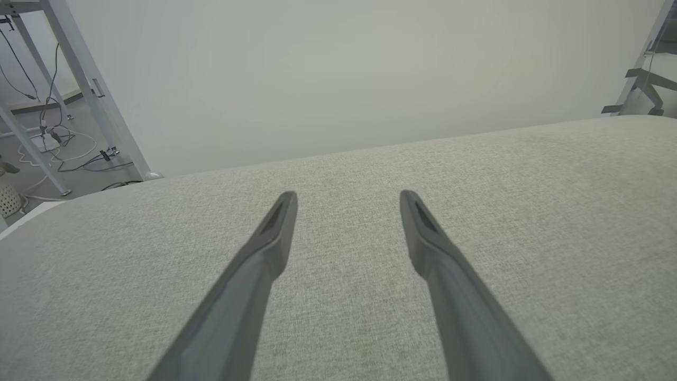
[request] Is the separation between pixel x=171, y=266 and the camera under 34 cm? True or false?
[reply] True
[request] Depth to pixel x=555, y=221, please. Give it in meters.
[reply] About 0.213 m from the camera.
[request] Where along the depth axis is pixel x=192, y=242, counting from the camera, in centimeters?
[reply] That's 22.6 cm.
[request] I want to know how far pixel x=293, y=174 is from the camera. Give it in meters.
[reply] Roughly 0.315 m from the viewpoint.
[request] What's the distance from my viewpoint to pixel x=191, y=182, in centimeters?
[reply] Somewhere near 32.6 cm.
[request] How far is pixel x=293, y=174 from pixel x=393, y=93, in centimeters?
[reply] Roughly 34.5 cm.
